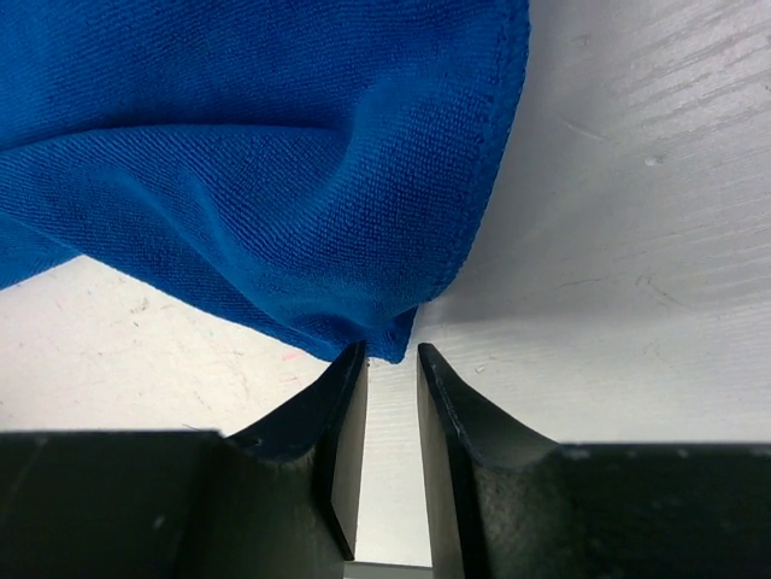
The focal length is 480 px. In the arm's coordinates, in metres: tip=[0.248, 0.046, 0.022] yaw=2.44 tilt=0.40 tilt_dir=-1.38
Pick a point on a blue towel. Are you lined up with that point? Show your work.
Blue towel: pixel (282, 162)
Spot straight below the gripper: (396, 342)
Gap right in the picture ≈ -0.028 m
Gap up in the picture ≈ 0.059 m
Picture right, in the arm's axes = (cos(yaw), sin(yaw)) = (cos(2.44), sin(2.44)) = (-0.764, 0.645)
Picture up, in the arm's axes = (-sin(yaw), cos(yaw)) = (-0.645, -0.764)
Move = gap right × picture right + gap up × picture up = -0.028 × (-0.764, 0.645) + 0.059 × (-0.645, -0.764) = (-0.017, -0.063) m
New position = tip + move = (0.248, 0.046) + (-0.017, -0.063) = (0.231, -0.017) m
Length of the move = √((-0.017)² + (-0.063)²) = 0.065 m
Lined up (within 0.02 m)? 0.065 ≥ 0.02, so no
